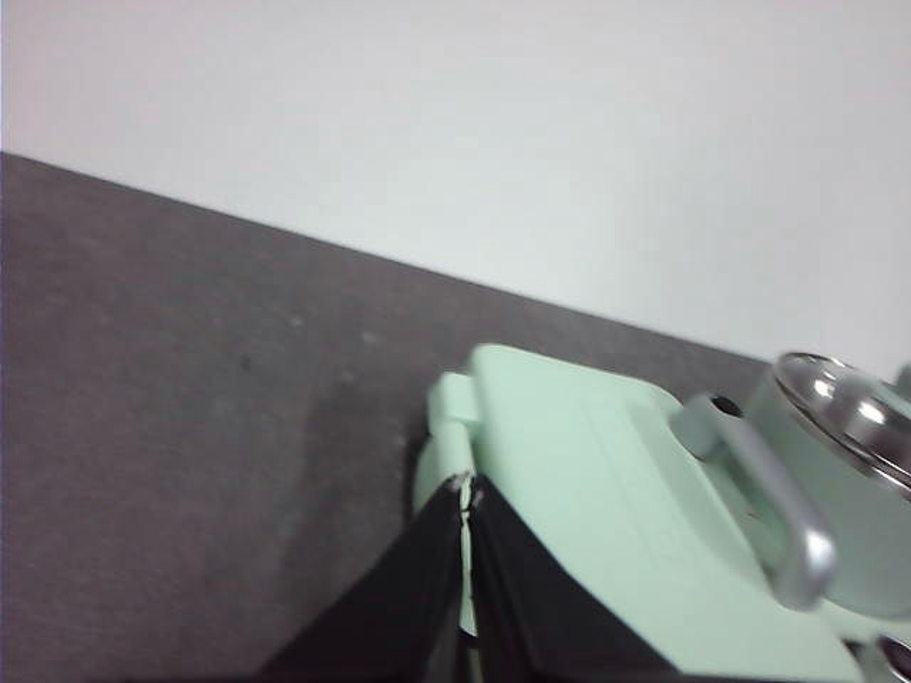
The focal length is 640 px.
Question: Camera-to-silver handle seen at (706, 423) range?
Answer: 0.392 m

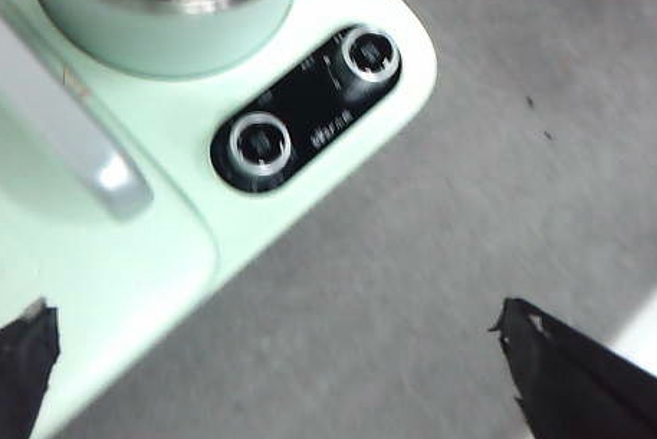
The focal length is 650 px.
Question: Camera-to-silver handle seen at (6, 61) range?
Answer: 0.285 m

